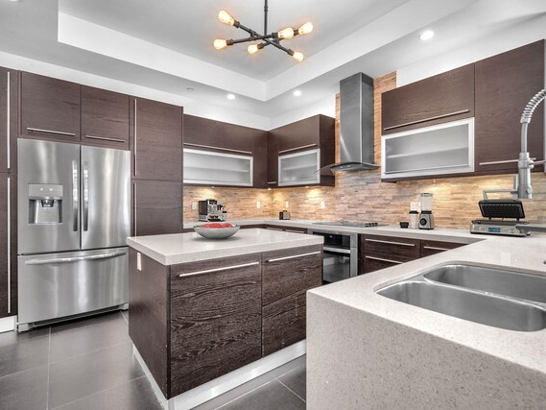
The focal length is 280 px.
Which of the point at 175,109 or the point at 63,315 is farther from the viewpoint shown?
the point at 175,109

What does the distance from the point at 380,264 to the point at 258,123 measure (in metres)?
3.48

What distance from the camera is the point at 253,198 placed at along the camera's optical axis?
5219 mm

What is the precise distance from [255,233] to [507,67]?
2544mm

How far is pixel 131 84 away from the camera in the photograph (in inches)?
151

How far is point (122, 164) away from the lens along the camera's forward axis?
322 centimetres

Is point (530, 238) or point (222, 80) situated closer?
point (530, 238)

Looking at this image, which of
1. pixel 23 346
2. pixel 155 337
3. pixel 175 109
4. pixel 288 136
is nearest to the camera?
pixel 155 337

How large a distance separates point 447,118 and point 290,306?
7.60ft

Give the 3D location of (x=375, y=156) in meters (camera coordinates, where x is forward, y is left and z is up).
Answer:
(3.61, -1.34, 0.63)

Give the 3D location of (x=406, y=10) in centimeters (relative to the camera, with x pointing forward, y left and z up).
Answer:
(261, -126, 184)

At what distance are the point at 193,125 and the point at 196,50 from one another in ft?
3.16

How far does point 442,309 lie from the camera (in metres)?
0.97

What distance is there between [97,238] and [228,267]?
81.8 inches

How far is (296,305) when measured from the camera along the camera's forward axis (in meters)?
2.05

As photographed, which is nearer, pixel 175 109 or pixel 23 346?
pixel 23 346

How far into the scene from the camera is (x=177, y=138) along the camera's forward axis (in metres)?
3.65

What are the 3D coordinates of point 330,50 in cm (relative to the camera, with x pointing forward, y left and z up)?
(340, -71, 188)

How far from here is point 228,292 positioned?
66.6 inches

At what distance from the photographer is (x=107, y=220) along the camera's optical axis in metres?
3.10

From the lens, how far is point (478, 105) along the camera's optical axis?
2458mm

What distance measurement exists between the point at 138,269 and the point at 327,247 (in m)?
2.10

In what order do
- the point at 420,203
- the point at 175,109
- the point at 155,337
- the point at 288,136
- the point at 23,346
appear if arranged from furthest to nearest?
the point at 288,136 → the point at 175,109 → the point at 420,203 → the point at 23,346 → the point at 155,337
